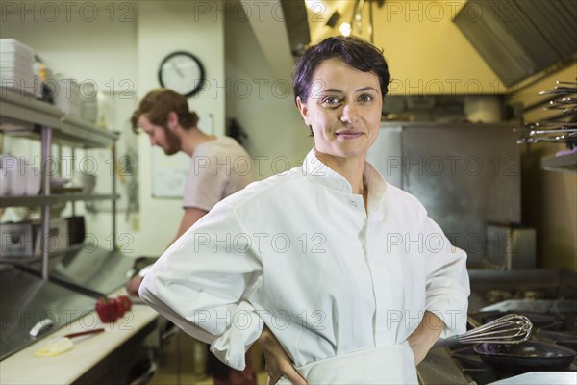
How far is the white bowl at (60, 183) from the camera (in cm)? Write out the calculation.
Endpoints: (50, 181), (69, 181)
True span ~ 8.7 cm
Span in pixels = 69 - 50 = 19 px
Focal length ~ 530 px
Depth = focal length * true span / span in pixels = 530 * 8.7 / 19 = 242.7 cm
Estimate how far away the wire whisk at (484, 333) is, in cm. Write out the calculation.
Endpoints: (437, 341), (530, 337)
True span ~ 22.3 cm
Span in pixels = sqrt((530 - 437)**2 + (341 - 337)**2) = 93 px
Depth = focal length * true span / span in pixels = 530 * 22.3 / 93 = 127.1 cm
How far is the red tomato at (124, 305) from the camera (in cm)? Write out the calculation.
Endpoints: (120, 295), (127, 312)
True span ~ 7.4 cm
Span in pixels = sqrt((127 - 120)**2 + (312 - 295)**2) = 18 px
Depth = focal length * true span / span in pixels = 530 * 7.4 / 18 = 217.9 cm
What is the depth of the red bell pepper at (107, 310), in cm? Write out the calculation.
Endpoints: (107, 298), (107, 323)
True span ~ 9.9 cm
Span in pixels = 323 - 298 = 25 px
Depth = focal length * true span / span in pixels = 530 * 9.9 / 25 = 209.9 cm
